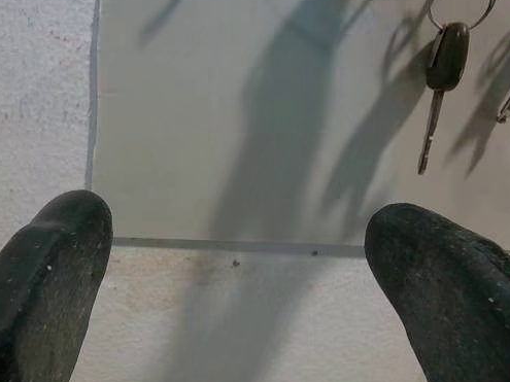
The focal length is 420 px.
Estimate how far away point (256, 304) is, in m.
0.30
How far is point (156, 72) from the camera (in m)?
0.21
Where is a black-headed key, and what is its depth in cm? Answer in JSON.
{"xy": [447, 63], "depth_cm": 20.9}
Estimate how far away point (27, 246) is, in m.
0.07
